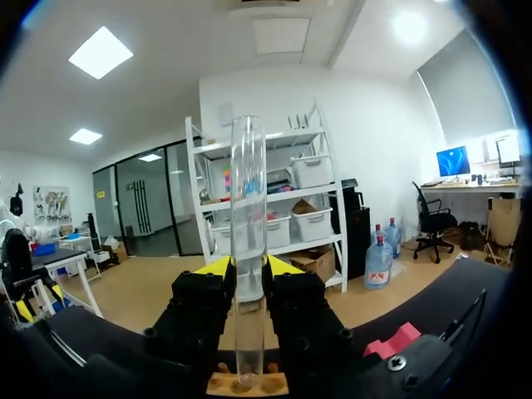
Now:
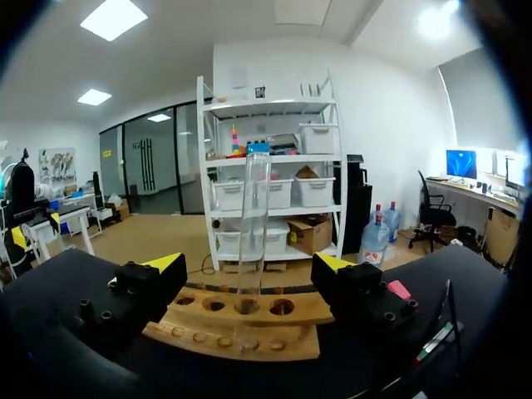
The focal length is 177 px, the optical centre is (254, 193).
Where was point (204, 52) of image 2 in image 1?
[190, 90]
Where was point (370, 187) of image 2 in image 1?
[367, 209]
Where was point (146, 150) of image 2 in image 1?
[140, 191]
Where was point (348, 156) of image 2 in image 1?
[342, 182]
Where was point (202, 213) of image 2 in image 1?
[201, 253]
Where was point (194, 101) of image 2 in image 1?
[184, 141]
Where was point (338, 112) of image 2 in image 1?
[328, 140]
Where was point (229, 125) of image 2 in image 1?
[221, 165]
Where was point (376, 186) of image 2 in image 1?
[374, 206]
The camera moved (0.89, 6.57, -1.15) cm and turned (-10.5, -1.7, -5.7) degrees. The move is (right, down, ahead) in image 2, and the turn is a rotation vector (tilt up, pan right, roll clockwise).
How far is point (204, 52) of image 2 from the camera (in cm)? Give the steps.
Same point in image 1: (190, 90)
Lens distortion: too large to triangulate
Depth ~ 179.4 cm
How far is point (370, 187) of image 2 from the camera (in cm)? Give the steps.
Same point in image 1: (367, 209)
Lens distortion: too large to triangulate
Depth ~ 141.0 cm
